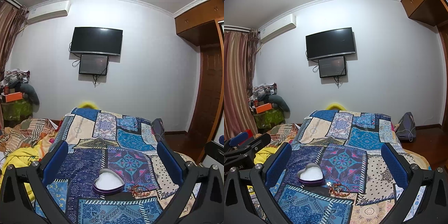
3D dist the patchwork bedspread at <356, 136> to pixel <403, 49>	1.51 meters
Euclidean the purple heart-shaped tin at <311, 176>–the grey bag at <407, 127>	1.47 meters
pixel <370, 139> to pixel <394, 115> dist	1.10 meters
